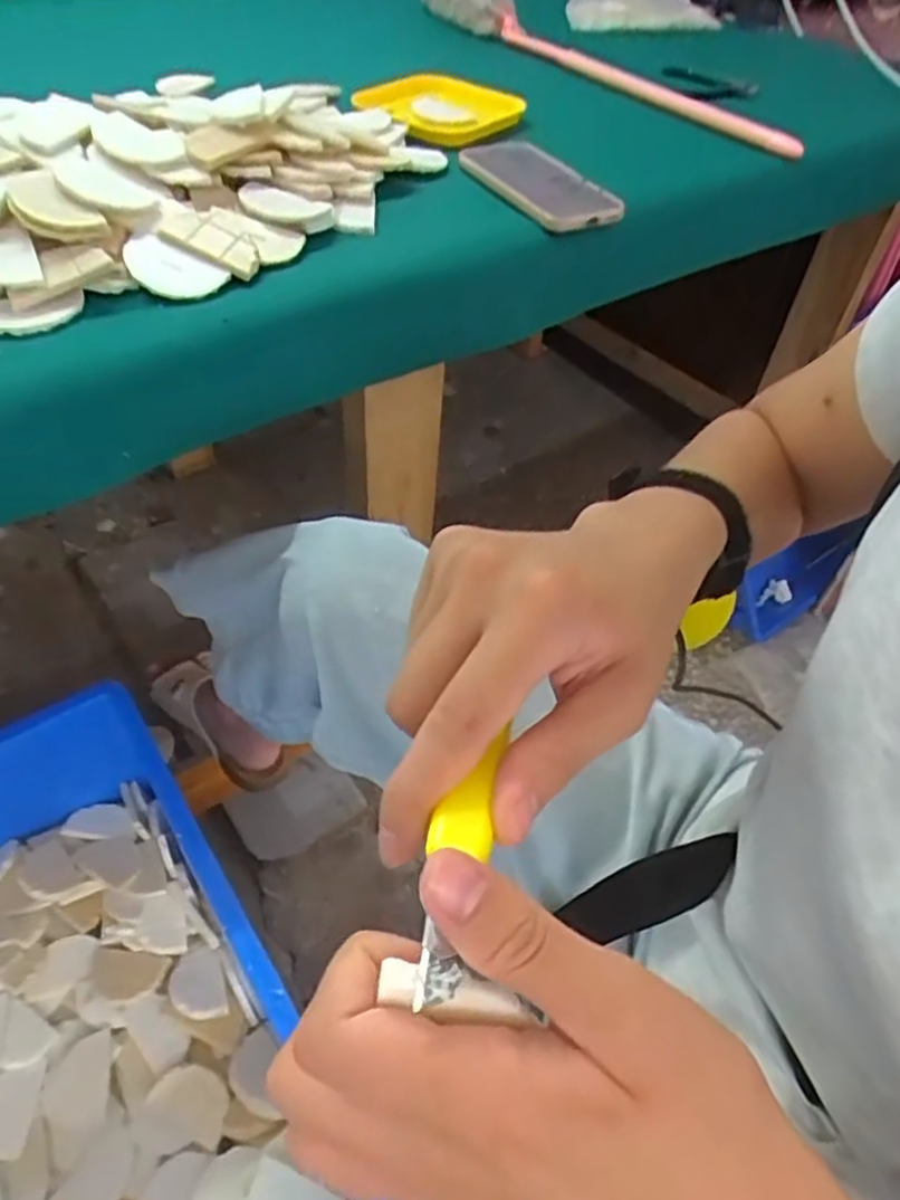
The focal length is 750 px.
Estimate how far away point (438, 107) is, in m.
0.74
